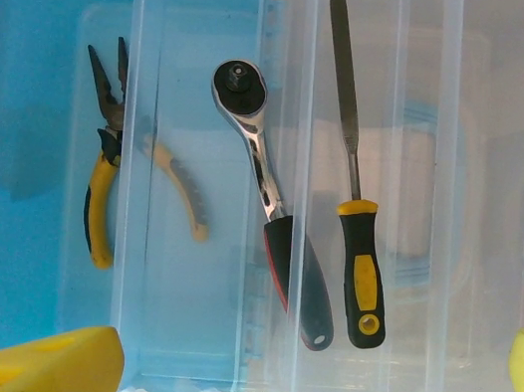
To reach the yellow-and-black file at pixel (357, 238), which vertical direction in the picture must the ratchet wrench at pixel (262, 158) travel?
down

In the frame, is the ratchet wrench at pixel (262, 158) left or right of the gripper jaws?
left

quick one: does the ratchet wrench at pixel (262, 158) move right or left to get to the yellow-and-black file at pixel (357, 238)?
right

